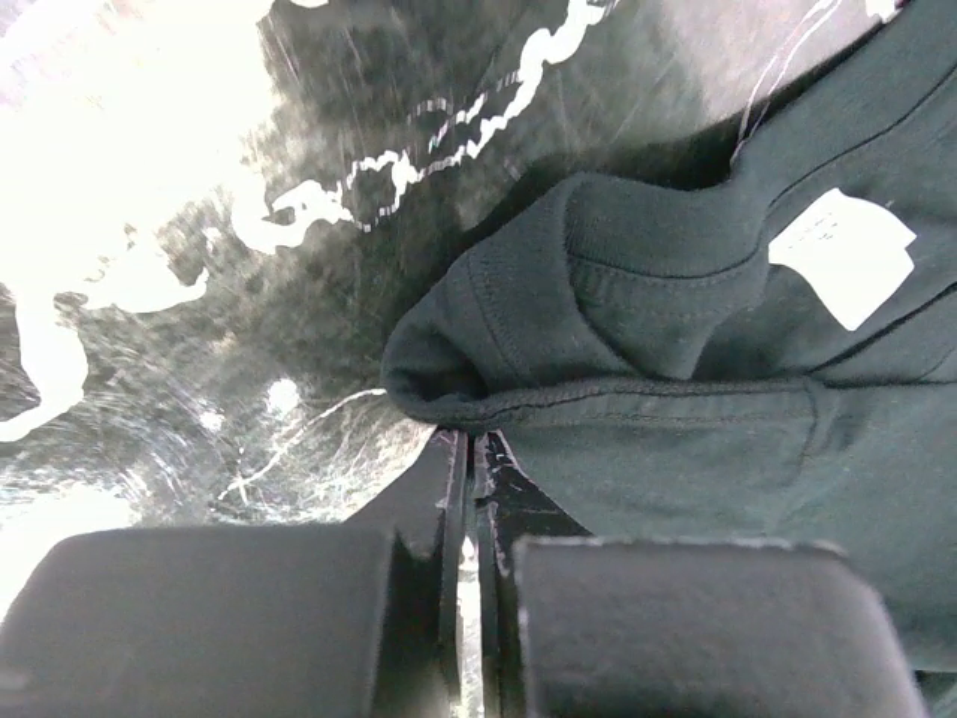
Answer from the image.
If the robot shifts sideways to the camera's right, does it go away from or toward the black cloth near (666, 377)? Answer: Toward
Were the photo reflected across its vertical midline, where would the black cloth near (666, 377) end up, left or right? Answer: Left
